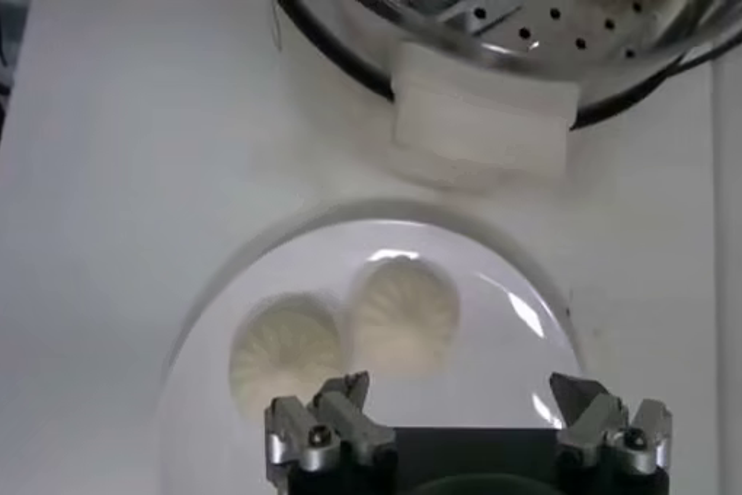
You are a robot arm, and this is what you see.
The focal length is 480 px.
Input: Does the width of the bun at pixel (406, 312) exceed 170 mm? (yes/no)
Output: no
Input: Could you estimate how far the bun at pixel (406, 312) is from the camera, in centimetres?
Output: 37.6 cm
